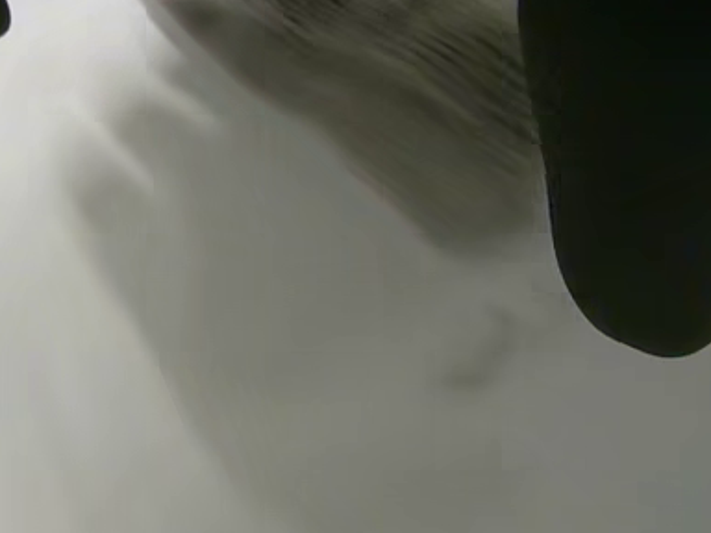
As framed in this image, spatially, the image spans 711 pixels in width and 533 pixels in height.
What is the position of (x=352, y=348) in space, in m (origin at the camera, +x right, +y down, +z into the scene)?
(-0.001, 0.016, 0.143)

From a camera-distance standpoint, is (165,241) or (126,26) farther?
(126,26)

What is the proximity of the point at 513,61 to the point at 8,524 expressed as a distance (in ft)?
0.50

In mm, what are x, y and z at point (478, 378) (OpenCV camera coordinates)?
(21, 19, 130)

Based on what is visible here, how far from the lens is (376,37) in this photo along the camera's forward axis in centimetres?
18.2

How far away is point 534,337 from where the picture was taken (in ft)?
0.42

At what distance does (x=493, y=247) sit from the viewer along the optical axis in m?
0.14

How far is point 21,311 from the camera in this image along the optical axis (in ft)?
0.63

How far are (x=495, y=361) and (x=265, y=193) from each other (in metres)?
0.07

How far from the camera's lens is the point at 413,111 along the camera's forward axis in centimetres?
16.5

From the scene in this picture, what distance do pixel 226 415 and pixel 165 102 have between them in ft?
0.34

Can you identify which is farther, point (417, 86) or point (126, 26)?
point (126, 26)

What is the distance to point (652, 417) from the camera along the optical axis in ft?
0.38

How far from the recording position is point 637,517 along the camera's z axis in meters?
0.11

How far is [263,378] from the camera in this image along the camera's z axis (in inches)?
5.86

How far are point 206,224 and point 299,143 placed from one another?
30 mm

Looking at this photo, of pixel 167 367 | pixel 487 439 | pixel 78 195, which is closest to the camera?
pixel 487 439

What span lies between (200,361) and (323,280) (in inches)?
1.27

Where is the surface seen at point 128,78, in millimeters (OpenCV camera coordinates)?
(-73, -61, 225)

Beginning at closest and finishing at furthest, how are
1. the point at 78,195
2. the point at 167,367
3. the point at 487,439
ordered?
the point at 487,439 < the point at 167,367 < the point at 78,195

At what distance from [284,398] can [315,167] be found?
5.6 cm

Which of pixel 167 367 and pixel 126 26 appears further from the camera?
pixel 126 26

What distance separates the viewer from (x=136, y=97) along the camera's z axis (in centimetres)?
21.7
